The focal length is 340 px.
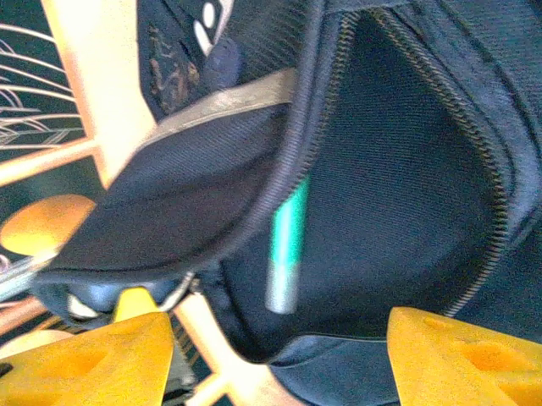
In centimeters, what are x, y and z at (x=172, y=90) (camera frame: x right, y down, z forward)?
(-9.2, -10.9, 31.1)

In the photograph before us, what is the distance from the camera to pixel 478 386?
0.184ft

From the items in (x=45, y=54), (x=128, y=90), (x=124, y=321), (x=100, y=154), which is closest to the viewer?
(x=124, y=321)

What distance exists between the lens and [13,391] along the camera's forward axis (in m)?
0.059

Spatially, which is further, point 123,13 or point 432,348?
point 123,13

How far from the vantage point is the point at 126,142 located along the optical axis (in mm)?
654

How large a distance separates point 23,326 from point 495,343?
83.2cm

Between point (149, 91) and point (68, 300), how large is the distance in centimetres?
22.9

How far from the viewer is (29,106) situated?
1.622ft

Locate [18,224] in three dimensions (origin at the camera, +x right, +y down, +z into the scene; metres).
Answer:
(-0.481, 0.034, 0.630)

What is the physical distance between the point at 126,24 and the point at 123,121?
0.575ft

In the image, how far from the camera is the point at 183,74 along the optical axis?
276 millimetres

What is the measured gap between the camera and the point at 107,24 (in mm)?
480

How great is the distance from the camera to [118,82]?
1.819 ft

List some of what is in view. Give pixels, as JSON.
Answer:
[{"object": "green marker", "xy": [288, 241]}]

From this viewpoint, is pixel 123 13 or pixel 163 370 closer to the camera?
pixel 163 370

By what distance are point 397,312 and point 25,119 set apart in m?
0.604

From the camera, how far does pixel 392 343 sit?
0.094 meters
